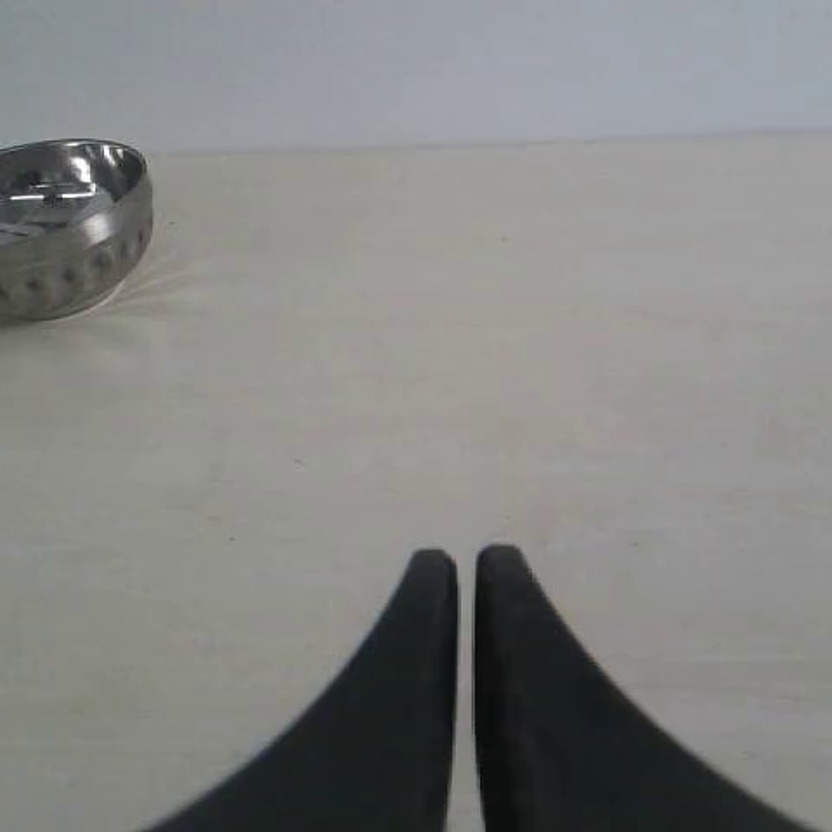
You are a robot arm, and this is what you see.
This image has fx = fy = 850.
The left/right displacement of the smooth steel bowl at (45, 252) relative to the tool tip is 206 mm left.
Along where the gripper points, the separation between its tips and the smooth steel bowl is 325 mm.
